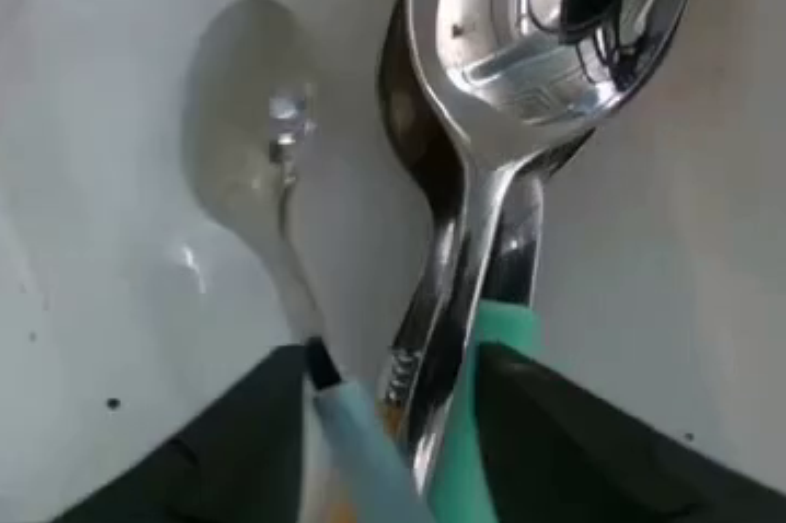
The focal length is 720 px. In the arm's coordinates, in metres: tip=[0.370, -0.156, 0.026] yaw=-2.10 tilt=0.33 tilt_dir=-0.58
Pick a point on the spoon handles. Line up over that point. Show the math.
Spoon handles: at (410, 447)
Spot straight below the gripper: (402, 381)
Error right in the image ≈ 0.001 m
Error up in the image ≈ -0.011 m
Image right, in the arm's axes = (cos(yaw), sin(yaw)) = (cos(-2.10), sin(-2.10)) = (-0.505, -0.863)
Image up, in the arm's axes = (-sin(yaw), cos(yaw)) = (0.863, -0.505)
Move = error right * image right + error up * image up = 0.001 * (-0.505, -0.863) + (-0.011) * (0.863, -0.505) = (-0.010, 0.005) m
Target = tip + move = (0.370, -0.156) + (-0.010, 0.005) = (0.360, -0.151) m
Distance to move = sqrt((-0.010)^2 + 0.005^2) = 0.011 m
Lined up before the move (within 0.02 m)? 0.011 < 0.02, so yes
